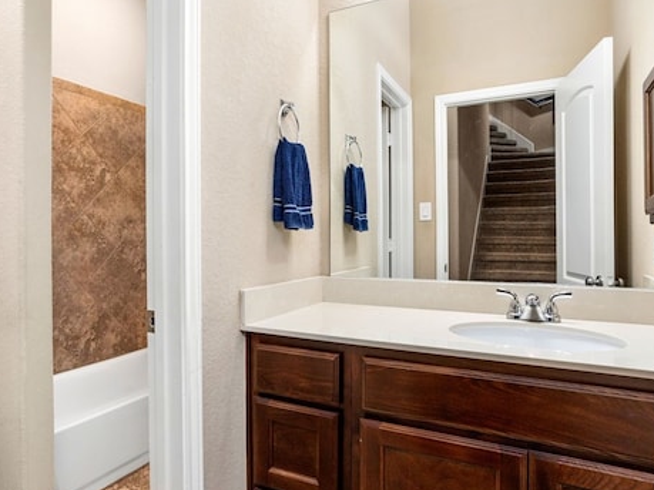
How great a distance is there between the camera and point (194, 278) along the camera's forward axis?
1.22 meters

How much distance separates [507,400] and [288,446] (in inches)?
26.1

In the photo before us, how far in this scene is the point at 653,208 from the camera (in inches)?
55.4

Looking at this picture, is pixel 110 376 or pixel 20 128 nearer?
pixel 20 128

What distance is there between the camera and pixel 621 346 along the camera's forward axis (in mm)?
1212

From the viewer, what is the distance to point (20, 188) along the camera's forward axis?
151 centimetres

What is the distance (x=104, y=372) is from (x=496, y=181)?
2199 millimetres

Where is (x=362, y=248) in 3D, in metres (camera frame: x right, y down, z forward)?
(0.15, 0.02, 1.88)

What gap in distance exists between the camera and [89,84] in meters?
2.39

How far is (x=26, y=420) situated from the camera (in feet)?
4.96

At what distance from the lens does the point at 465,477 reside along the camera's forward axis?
3.69ft

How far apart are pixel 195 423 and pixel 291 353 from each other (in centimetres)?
33

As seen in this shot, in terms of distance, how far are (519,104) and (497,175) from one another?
26cm

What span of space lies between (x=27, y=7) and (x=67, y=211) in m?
1.05

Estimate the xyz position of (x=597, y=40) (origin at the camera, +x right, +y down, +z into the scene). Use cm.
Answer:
(90, -68, 150)

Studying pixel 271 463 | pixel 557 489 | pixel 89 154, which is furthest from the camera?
pixel 89 154

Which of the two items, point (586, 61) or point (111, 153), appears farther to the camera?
point (111, 153)

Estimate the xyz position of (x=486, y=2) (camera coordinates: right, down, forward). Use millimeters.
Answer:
(585, -895, 1651)

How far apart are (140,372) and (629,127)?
8.57ft

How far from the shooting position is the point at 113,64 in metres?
2.54

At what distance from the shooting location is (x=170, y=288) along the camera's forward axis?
3.94 feet

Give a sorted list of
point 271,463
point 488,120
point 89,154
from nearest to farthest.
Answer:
point 271,463 < point 488,120 < point 89,154

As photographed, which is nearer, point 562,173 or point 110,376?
point 562,173
